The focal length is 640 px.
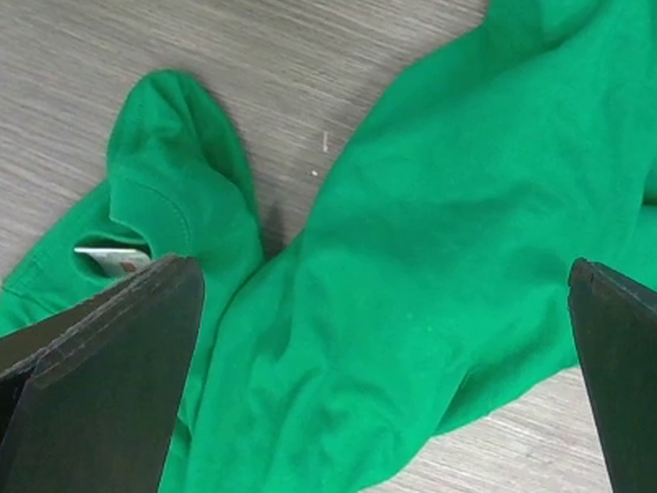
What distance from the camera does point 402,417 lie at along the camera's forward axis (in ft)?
1.018

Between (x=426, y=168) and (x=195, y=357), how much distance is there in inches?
5.50

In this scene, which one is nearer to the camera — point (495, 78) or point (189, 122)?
point (495, 78)

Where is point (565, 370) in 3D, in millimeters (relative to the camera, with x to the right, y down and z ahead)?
(128, 67, 339)

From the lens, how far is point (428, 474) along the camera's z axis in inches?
13.98

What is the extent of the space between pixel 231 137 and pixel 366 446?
0.553 ft

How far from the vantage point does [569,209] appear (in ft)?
0.957

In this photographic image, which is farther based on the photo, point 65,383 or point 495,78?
point 495,78

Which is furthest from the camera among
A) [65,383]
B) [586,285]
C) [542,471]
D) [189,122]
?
[542,471]

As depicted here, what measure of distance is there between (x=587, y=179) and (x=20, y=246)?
29.3cm

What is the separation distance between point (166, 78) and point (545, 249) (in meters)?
0.202

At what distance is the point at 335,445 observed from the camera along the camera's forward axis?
0.313 m

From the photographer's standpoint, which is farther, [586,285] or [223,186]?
[223,186]

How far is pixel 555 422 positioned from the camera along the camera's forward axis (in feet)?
1.136

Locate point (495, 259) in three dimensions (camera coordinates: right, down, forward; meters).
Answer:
(0.078, 0.006, 0.292)

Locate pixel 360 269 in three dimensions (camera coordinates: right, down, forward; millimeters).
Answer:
(15, 10, 291)

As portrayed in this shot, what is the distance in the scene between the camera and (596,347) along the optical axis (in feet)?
0.418

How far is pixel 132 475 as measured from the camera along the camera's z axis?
4.65 inches

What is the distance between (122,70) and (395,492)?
269 mm

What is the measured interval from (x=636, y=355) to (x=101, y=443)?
0.290ft

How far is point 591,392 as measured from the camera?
5.24 inches

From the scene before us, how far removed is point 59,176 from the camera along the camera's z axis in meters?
0.350

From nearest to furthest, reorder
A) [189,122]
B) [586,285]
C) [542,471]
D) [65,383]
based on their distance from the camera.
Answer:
[65,383]
[586,285]
[189,122]
[542,471]
